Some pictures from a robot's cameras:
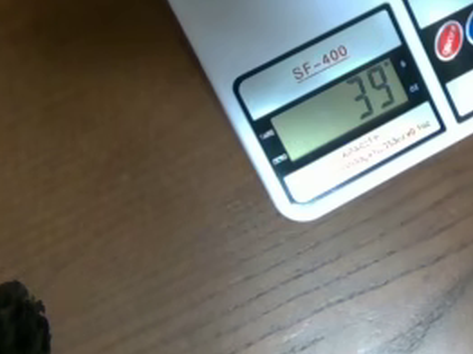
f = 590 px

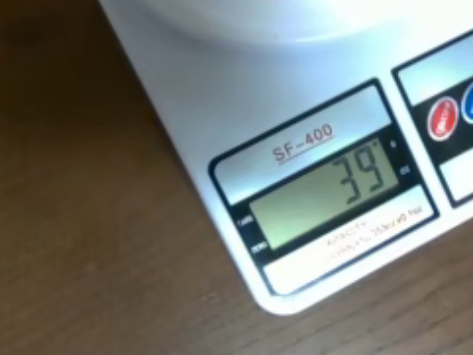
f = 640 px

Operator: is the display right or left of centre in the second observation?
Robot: right
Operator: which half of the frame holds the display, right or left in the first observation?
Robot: right
